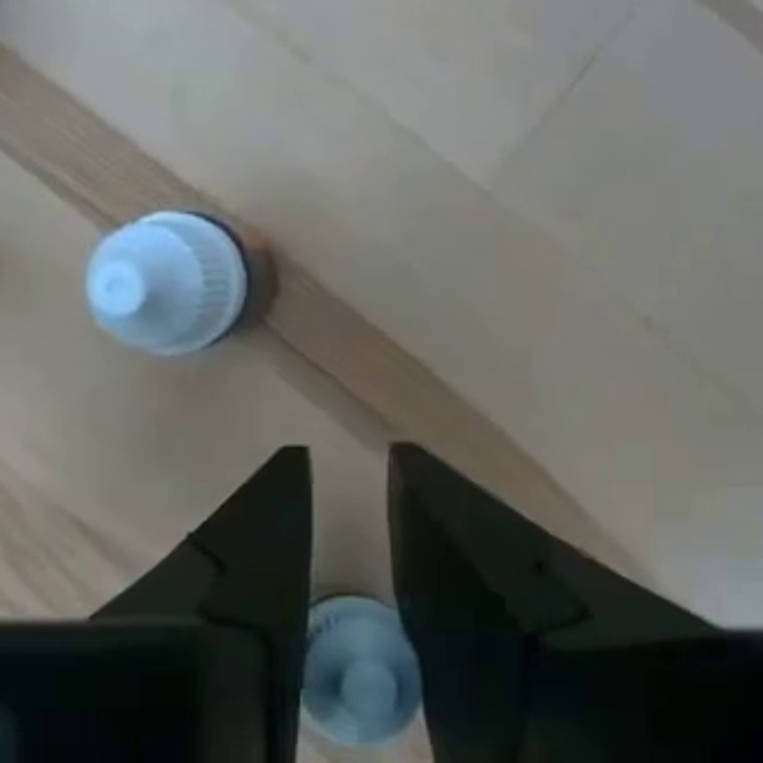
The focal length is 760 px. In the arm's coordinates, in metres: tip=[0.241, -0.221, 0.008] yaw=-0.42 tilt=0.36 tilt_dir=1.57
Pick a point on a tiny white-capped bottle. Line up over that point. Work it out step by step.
Tiny white-capped bottle: pixel (354, 668)
Where the gripper would land: (363, 465)
Error right in the image ≈ 0.002 m
Error up in the image ≈ -0.016 m
Image right, in the arm's axes = (cos(yaw), sin(yaw)) = (cos(-0.42), sin(-0.42)) = (0.913, -0.408)
Image up, in the arm's axes = (-sin(yaw), cos(yaw)) = (0.408, 0.913)
Move = error right × image right + error up × image up = 0.002 × (0.913, -0.408) + (-0.016) × (0.408, 0.913) = (-0.005, -0.015) m
New position = tip + move = (0.241, -0.221) + (-0.005, -0.015) = (0.236, -0.236) m
Distance to move = √((-0.005)² + (-0.015)²) = 0.016 m
Already lined up (within 0.02 m)? 0.016 < 0.02, so yes
